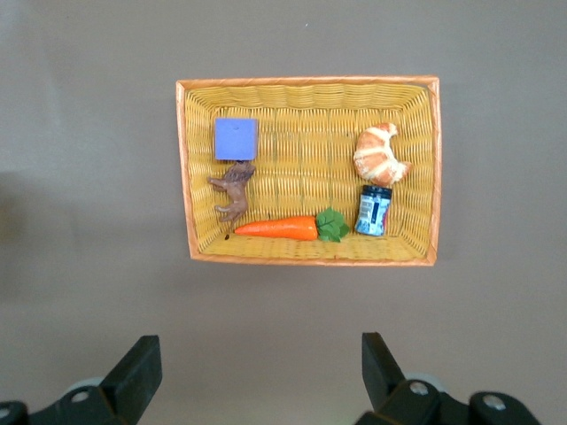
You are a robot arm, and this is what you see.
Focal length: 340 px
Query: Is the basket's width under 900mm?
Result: Yes
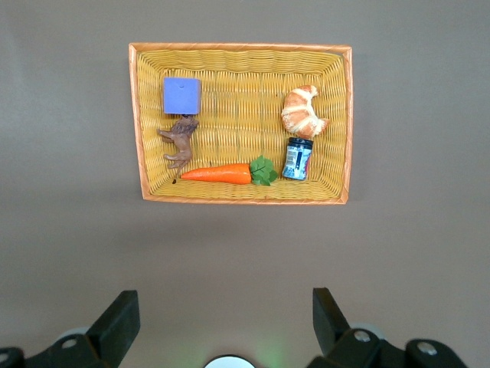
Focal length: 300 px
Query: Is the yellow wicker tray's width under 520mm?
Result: Yes
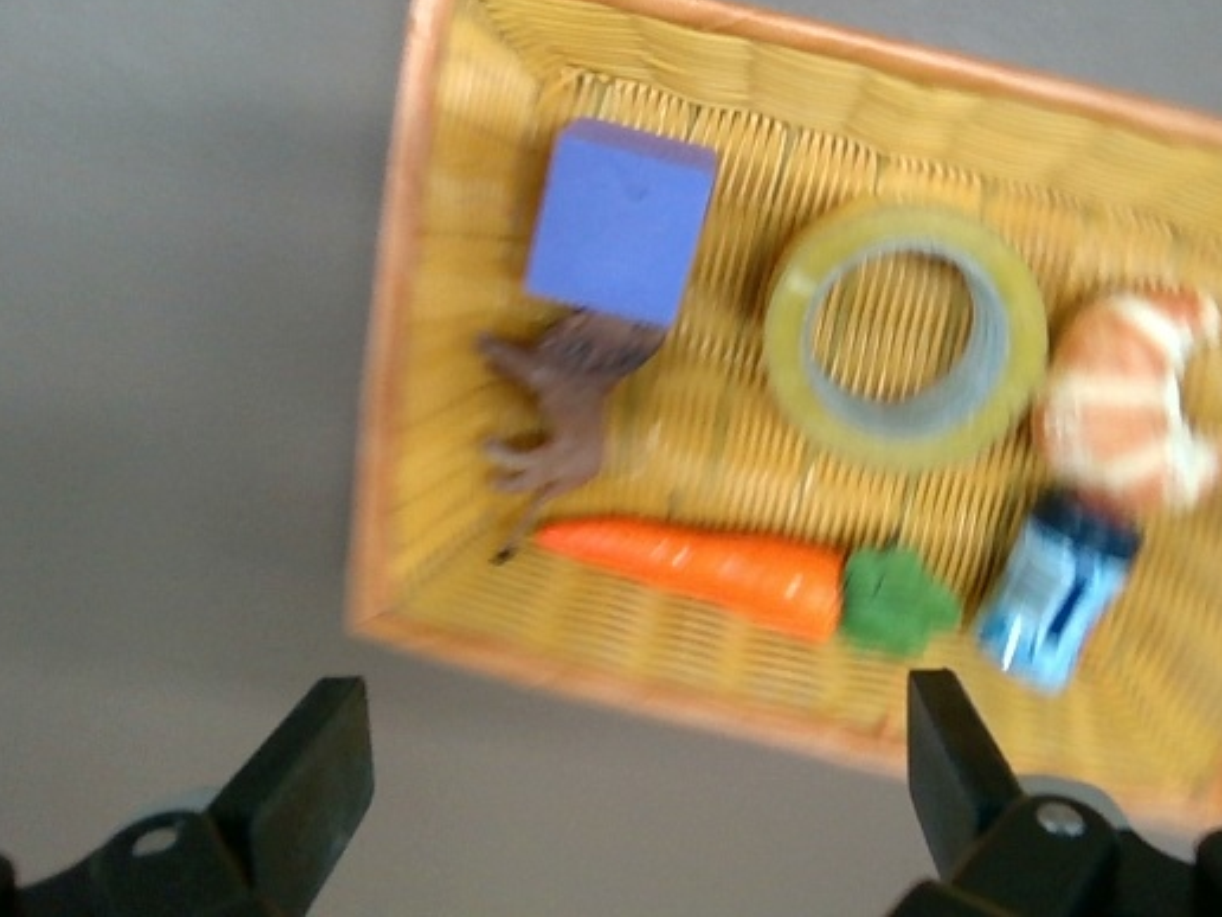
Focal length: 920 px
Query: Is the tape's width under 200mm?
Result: Yes
